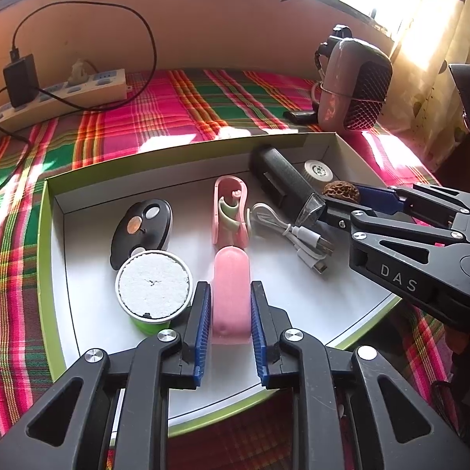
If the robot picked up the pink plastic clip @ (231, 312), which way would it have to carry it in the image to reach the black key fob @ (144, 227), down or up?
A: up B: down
A
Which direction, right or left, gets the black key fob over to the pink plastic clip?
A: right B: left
A
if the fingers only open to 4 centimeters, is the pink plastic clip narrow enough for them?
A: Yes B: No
A
